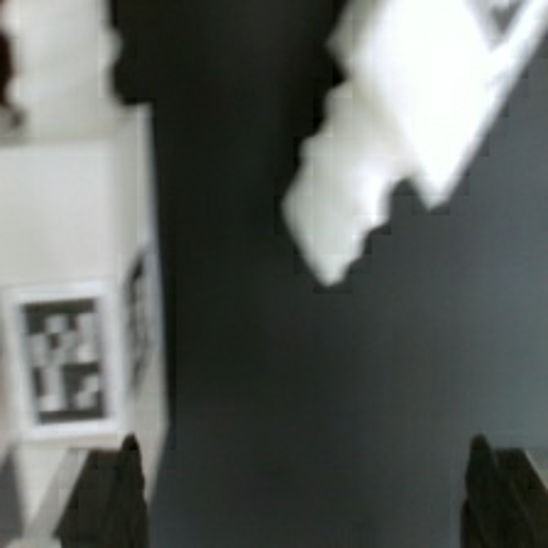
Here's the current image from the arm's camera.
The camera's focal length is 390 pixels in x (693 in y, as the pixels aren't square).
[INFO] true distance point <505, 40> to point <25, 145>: 111 mm
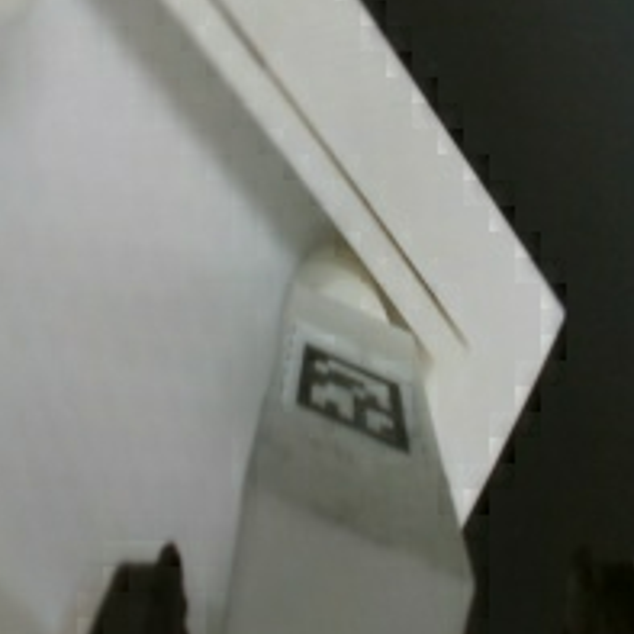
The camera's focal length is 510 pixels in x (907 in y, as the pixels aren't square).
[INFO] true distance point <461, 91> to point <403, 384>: 74 mm
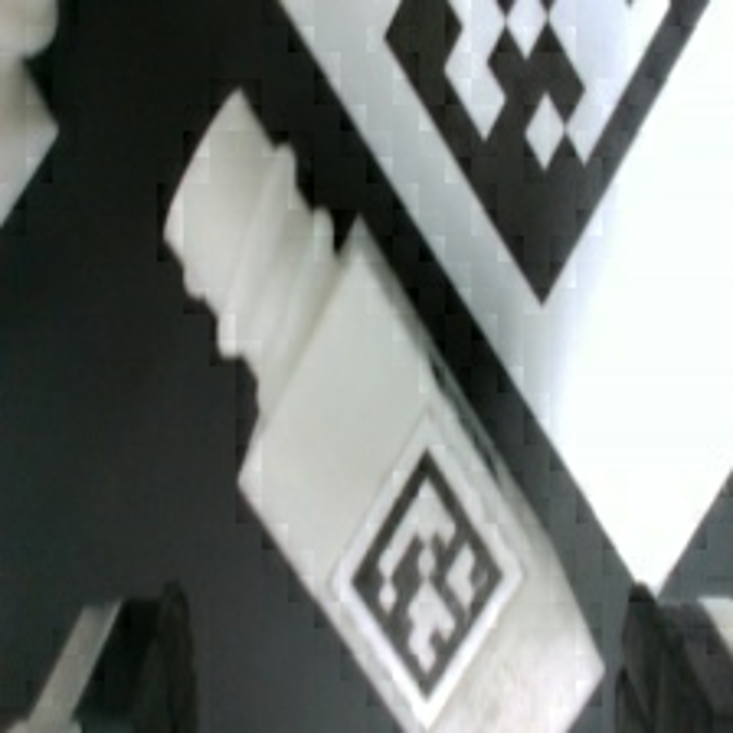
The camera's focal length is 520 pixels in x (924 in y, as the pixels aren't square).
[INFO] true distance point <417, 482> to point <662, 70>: 74 mm
